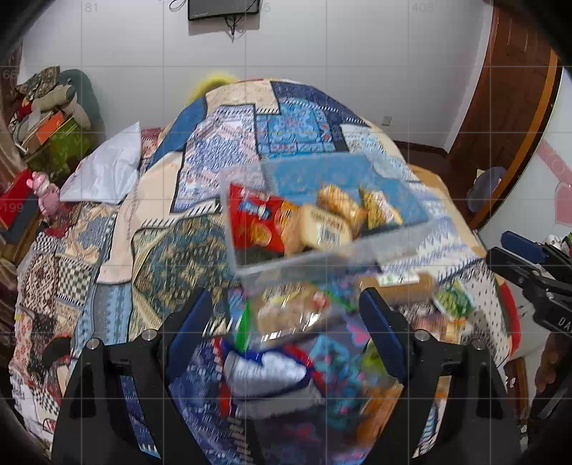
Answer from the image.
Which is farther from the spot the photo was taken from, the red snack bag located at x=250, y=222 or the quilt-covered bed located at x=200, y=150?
the quilt-covered bed

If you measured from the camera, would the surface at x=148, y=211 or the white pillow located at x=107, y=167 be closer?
the surface at x=148, y=211

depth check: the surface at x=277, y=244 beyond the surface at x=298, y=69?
no

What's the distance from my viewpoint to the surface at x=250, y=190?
26.8 cm

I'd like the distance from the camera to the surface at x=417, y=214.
33.7 cm

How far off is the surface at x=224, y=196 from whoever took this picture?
24.2 cm

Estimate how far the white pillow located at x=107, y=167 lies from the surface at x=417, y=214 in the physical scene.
97.5 cm

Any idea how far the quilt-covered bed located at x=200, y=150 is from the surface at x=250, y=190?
27.2 cm

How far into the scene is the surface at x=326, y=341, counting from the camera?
21.4 cm

